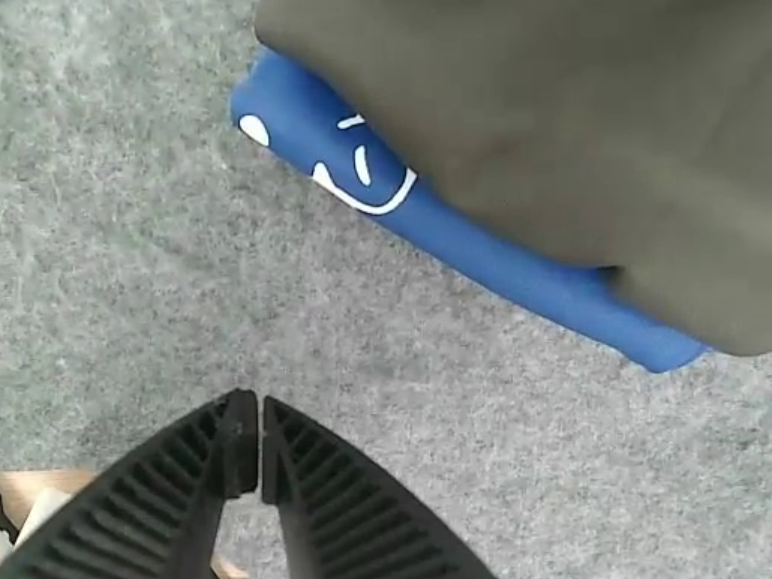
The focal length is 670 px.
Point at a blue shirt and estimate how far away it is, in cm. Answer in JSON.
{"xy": [489, 255], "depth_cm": 18.1}
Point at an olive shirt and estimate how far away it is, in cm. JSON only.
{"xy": [534, 107], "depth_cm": 15.3}
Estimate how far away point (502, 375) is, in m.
0.255
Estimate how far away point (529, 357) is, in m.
0.254
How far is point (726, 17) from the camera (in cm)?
15.1
